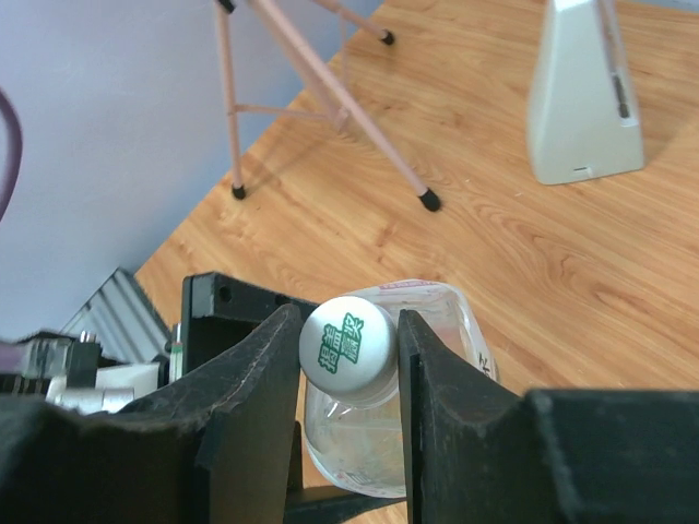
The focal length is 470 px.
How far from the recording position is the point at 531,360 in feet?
1.420

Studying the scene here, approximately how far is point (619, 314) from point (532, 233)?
0.390 feet

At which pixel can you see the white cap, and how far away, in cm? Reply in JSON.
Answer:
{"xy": [346, 342], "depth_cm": 13.4}

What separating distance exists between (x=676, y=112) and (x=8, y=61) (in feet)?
2.436

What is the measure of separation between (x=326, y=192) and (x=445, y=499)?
0.595 m

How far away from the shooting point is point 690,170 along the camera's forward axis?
1.450ft

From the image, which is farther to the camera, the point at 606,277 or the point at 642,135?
the point at 642,135

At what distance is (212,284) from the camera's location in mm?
213

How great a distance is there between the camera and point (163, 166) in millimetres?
722

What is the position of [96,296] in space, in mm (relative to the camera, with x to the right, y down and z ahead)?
(-406, 55, 765)

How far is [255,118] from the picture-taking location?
76.2 centimetres

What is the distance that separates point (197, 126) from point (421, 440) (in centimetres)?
72.1

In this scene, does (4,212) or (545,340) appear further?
(4,212)

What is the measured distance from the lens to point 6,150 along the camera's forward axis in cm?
58.8

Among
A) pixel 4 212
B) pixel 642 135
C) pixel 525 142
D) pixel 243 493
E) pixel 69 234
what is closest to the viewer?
pixel 243 493

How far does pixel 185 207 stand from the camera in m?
0.777

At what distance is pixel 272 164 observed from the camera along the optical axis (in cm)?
72.0

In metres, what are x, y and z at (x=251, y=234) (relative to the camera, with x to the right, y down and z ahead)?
(-0.138, -0.040, 0.672)
